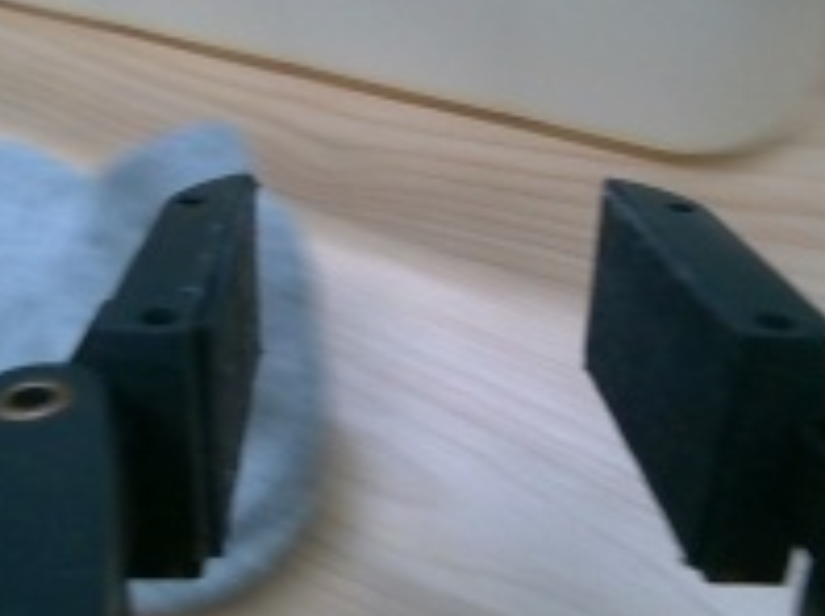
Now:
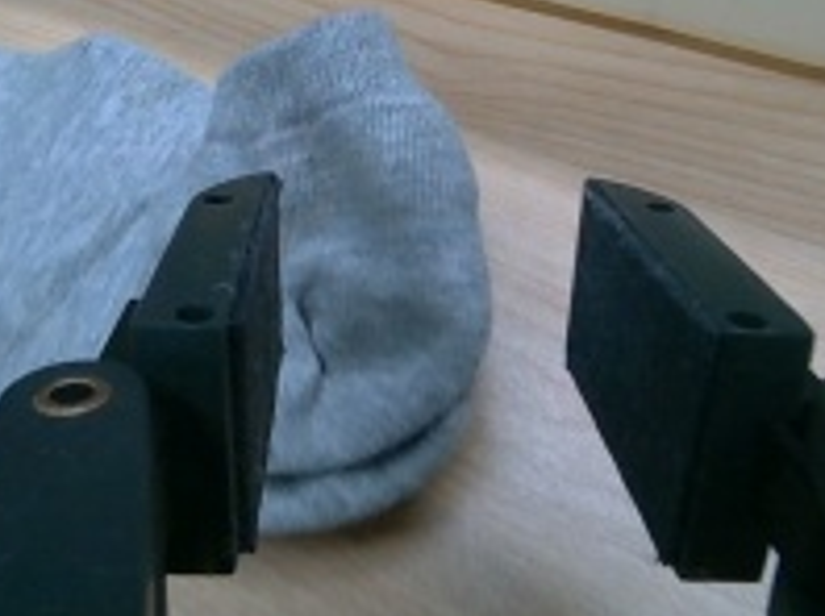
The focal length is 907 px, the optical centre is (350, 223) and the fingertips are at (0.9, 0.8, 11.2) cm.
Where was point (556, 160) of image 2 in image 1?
[426, 247]
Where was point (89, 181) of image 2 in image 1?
out of view
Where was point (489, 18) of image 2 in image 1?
[370, 111]
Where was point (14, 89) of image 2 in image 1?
out of view
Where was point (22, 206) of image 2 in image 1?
out of view
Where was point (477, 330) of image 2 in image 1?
[315, 420]
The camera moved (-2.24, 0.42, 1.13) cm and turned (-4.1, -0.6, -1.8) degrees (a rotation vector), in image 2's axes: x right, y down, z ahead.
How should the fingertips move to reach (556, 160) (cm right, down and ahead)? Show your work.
Same point in image 1: (426, 247)
Lens distortion: small
Corrected for the turn = (426, 247) rotated by (4.1, 0.6, 1.8) degrees = (436, 185)
Parallax in x = 436 - 556 = -120 px
Pixels from centre = 436 - 350 = 86 px
Depth = (focal length * move right - pixels from centre * move ahead) / parallax = (907 * (-2.24) - 86 * 1.13) / (-120) = (-2031.68 - 97.18) / (-120) = -2128.86 / (-120) = 17.7 cm
Right of the camera = (x - centre x) * depth / focal length = (556 - 350) * 17.7 / 907 = 4.0 cm
Down from the camera = (y - centre y) * depth / focal length = (160 - 223) * 17.7 / 907 = -1.2 cm
From the fingertips = (right, down, depth) - fingertips = (4.0, -1.2, 17.7) - (0.9, 0.8, 11.2) = (3.1, -2.0, 6.5) cm
Between the fingers? no
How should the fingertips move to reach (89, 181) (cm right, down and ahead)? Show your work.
Same point in image 1: out of view, so can't triangulate
Depth by eye ~ 17.3 cm
Right of the camera = (x - centre x) * depth / focal length = (89 - 350) * 17.3 / 907 = -5.0 cm
Down from the camera = (y - centre y) * depth / focal length = (181 - 223) * 17.3 / 907 = -0.8 cm
From the fingertips = (right, down, depth) - fingertips = (-5.0, -0.8, 17.3) - (0.9, 0.8, 11.2) = (-5.9, -1.6, 6.1) cm
Between the fingers? no
